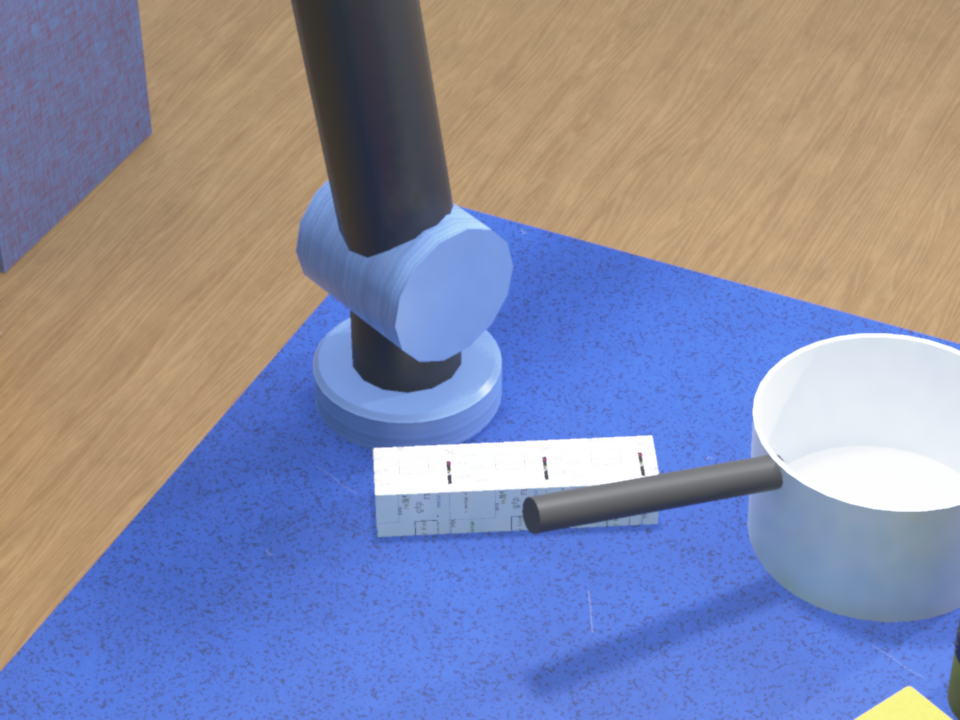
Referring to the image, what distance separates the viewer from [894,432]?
1.613 meters

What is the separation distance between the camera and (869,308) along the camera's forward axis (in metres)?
2.846

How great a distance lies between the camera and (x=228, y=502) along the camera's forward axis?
1588mm

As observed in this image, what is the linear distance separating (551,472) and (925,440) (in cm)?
25.5

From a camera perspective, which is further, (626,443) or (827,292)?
(827,292)

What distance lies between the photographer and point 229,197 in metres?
3.029

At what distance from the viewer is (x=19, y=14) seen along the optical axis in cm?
278.0

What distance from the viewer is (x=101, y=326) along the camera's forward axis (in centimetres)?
282.7

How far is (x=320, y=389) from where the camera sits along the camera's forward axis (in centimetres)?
163.1

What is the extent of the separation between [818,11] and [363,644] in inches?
81.46

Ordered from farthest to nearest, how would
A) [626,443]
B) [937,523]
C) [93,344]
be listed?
1. [93,344]
2. [626,443]
3. [937,523]

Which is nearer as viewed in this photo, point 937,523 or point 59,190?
point 937,523

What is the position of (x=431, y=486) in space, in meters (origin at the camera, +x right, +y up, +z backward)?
(-0.031, -0.080, -1.543)

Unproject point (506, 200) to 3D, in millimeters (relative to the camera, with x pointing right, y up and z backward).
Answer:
(33, 199, -3021)

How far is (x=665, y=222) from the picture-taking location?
298.3cm

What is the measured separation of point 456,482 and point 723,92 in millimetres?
1754

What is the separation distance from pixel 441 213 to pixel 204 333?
4.285ft
